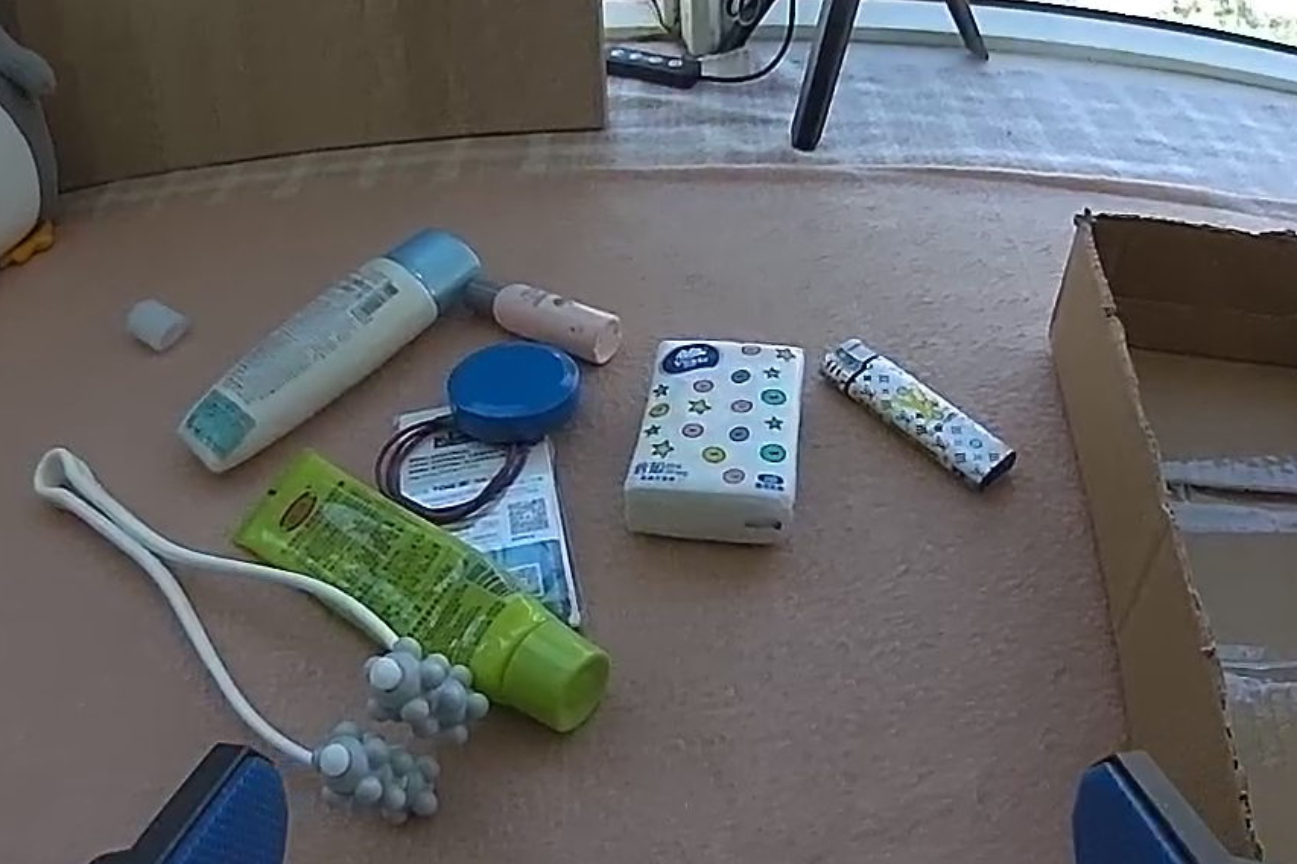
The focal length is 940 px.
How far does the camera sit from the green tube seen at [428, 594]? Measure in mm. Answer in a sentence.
From the lens, the green tube seen at [428, 594] is about 293 mm away.
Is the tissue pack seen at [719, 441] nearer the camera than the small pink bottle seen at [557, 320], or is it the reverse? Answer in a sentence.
Of the tissue pack seen at [719, 441] and the small pink bottle seen at [557, 320], nearest the camera position is the tissue pack.
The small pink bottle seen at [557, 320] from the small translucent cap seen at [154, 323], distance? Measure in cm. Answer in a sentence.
The segment joining the small pink bottle seen at [557, 320] and the small translucent cap seen at [154, 323] has a length of 20.7 cm.
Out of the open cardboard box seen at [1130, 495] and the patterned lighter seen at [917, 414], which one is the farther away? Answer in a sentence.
Seen from the camera, of the open cardboard box seen at [1130, 495] and the patterned lighter seen at [917, 414] the further one is the patterned lighter.
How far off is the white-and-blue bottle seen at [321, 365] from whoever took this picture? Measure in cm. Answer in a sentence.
The distance between the lens and the white-and-blue bottle seen at [321, 365] is 35.4 cm.
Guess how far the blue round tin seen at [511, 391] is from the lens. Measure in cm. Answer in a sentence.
Along the camera's viewing axis, the blue round tin seen at [511, 391] is 34.1 cm out.
